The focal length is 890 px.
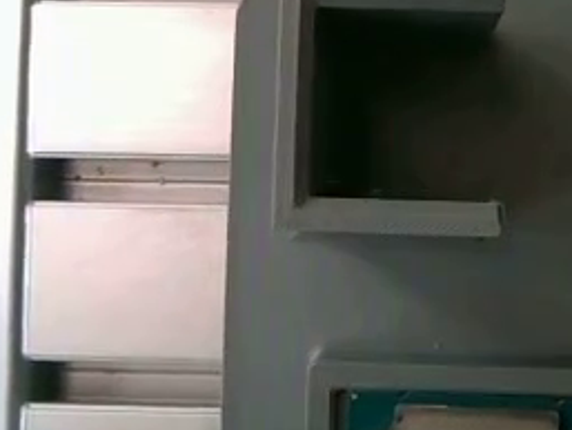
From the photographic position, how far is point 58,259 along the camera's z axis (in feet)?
0.599

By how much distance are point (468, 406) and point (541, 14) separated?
0.242 ft

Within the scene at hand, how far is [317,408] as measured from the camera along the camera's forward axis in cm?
15.6

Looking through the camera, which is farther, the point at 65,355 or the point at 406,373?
the point at 65,355

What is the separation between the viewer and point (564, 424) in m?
0.152

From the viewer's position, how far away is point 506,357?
6.43 inches

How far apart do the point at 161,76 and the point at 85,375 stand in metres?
0.062

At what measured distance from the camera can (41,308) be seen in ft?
0.601

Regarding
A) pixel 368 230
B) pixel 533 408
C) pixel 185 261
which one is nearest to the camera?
pixel 368 230

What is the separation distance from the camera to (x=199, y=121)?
0.178 m

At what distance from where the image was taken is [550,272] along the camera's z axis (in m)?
0.162

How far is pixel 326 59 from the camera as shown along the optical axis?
14.5cm

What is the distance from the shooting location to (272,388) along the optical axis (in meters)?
0.169

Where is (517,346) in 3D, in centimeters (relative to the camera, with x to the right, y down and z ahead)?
(4.3, 2.5, 16.3)

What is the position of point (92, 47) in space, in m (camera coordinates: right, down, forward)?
(-0.038, -0.033, 0.180)

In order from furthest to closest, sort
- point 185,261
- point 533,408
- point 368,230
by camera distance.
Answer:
point 185,261 > point 533,408 > point 368,230

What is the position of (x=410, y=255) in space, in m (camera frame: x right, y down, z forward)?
(0.024, 0.007, 0.165)

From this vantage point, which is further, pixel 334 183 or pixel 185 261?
pixel 185 261

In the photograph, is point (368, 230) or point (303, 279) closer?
point (368, 230)

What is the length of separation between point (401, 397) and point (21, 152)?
0.294 ft

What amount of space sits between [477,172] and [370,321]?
3.4cm

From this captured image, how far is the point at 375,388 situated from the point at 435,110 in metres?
0.052

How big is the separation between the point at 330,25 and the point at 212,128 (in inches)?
1.70
